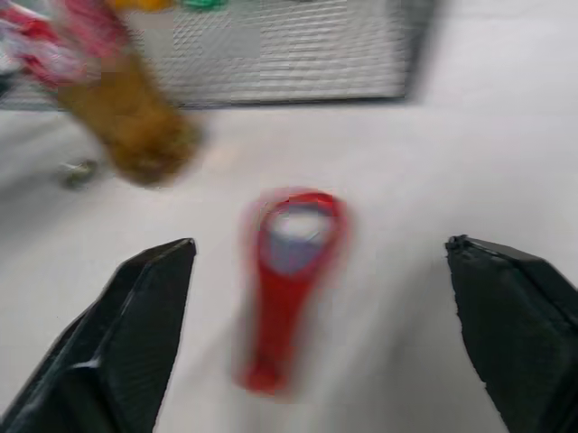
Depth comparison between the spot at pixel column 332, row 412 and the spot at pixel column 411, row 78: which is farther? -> The spot at pixel column 411, row 78
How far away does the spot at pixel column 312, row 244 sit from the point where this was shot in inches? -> Approx. 6.0 inches
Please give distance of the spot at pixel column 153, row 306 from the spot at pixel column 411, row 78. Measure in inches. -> Approx. 7.7 inches
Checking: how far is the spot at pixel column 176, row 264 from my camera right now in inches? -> Approx. 3.5 inches
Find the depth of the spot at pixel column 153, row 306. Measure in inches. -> Approx. 2.9 inches
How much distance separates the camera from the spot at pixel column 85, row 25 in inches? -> Approx. 6.3 inches
